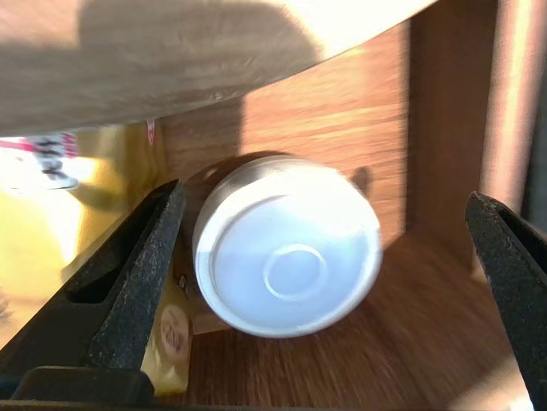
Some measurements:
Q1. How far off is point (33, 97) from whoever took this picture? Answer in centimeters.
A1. Roughly 9.6 centimeters

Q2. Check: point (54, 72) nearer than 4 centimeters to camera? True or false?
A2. False

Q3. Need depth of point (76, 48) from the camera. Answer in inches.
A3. Roughly 3.7 inches

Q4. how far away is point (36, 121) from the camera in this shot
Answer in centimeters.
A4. Roughly 9.9 centimeters

